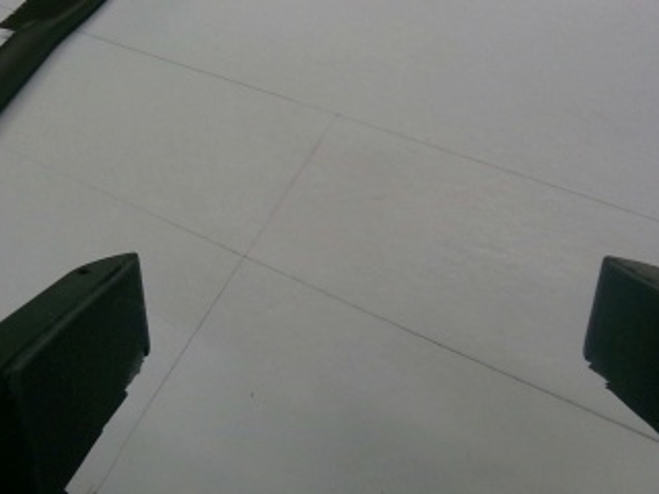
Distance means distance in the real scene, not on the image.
Distance of the spot at [577, 437] relative to the spot at [435, 182]? Round it. Tell me briefly.
Straight line: 5 inches.

Distance of the spot at [112, 124] relative to the spot at [608, 464]? Round it. Tell me briefly.
Straight line: 11 inches.

Distance of the spot at [631, 48] relative to the spot at [466, 371]? Round it. Tell me briefly.
Straight line: 8 inches.

What is the distance between the camera and the spot at [112, 124]? Round it. Tell me briefly.
10 inches, roughly.

